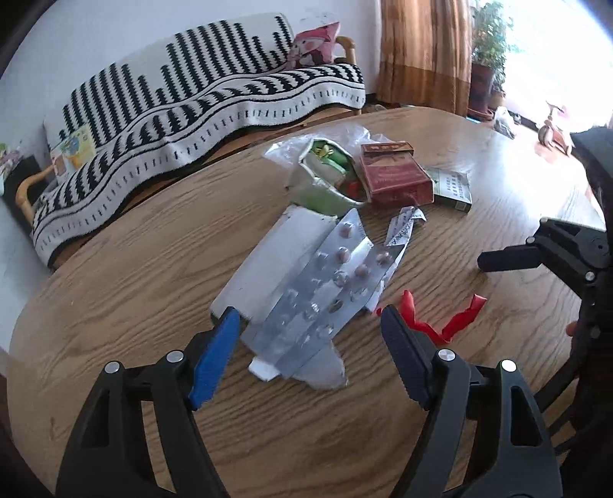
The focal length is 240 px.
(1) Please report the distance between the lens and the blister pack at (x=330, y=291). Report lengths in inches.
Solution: 5.0
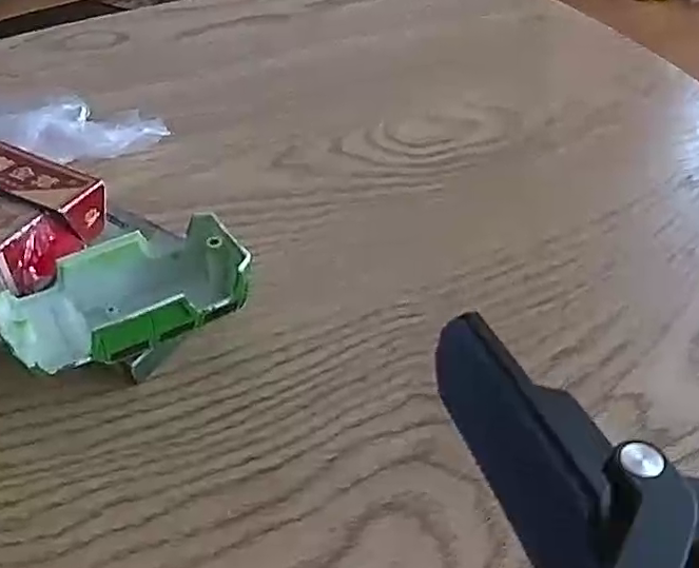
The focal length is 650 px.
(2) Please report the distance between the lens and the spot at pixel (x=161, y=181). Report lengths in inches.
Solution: 11.1
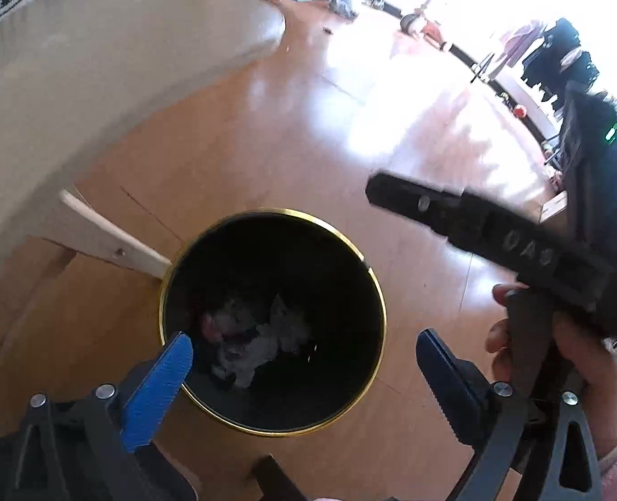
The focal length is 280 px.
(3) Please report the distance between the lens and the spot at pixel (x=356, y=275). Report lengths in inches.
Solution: 13.6
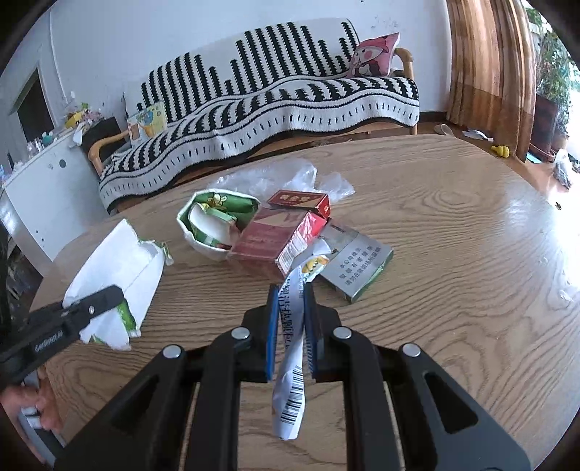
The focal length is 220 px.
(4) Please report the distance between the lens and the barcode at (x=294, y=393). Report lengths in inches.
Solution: 3.3
